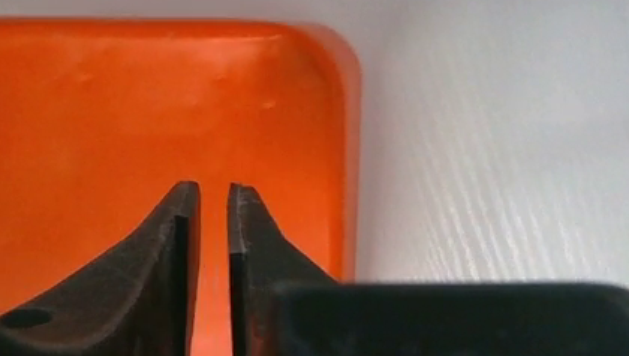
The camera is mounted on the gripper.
**Question:** distance camera pixel (186, 77)
A) 4.4 cm
B) 8.9 cm
C) 18.2 cm
**Answer:** C) 18.2 cm

**Question:** Report the depth value at pixel (608, 2).
A) 48.6 cm
B) 22.5 cm
C) 10.4 cm
**Answer:** B) 22.5 cm

**Question:** Quick one: depth of pixel (126, 120)?
A) 4.4 cm
B) 18.8 cm
C) 38.6 cm
D) 9.1 cm
**Answer:** B) 18.8 cm

